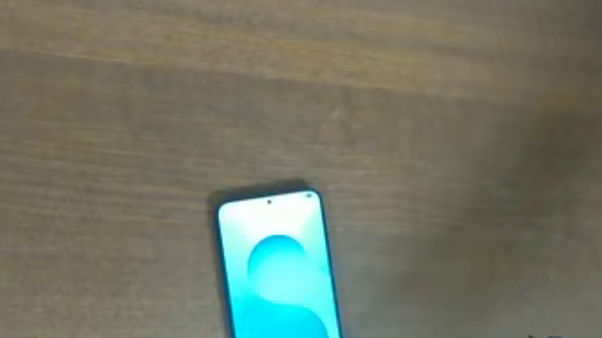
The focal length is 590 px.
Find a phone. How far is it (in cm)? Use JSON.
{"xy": [270, 226], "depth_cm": 39.7}
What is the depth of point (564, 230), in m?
0.47
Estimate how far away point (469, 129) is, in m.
0.46
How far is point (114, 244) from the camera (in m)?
0.38
